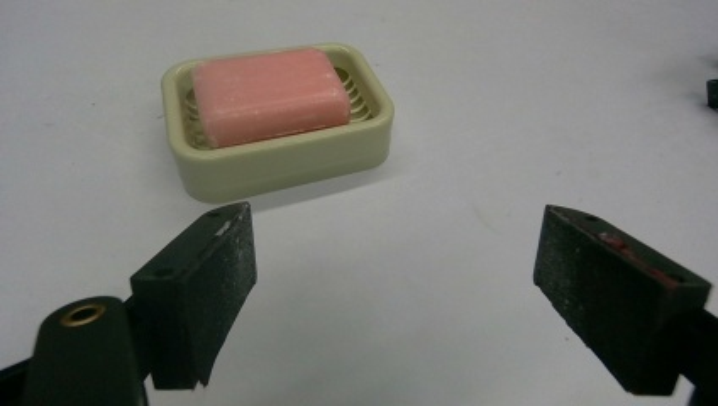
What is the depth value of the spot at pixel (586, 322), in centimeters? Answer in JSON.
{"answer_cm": 7.9}
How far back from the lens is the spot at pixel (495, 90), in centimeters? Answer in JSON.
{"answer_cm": 28.5}
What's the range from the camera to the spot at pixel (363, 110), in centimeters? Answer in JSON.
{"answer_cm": 23.0}
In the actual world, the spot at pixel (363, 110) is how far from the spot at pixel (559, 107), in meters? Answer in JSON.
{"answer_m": 0.161}
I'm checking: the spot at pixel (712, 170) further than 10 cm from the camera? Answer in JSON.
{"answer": true}
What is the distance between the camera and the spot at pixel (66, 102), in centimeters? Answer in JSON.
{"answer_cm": 23.3}
